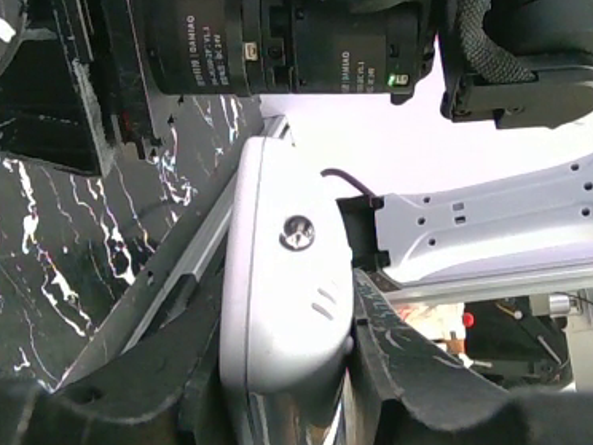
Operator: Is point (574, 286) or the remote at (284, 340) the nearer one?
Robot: the remote at (284, 340)
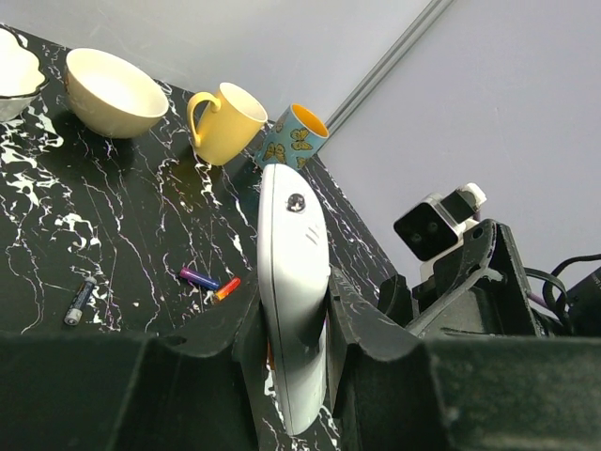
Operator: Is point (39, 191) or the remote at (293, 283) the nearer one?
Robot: the remote at (293, 283)
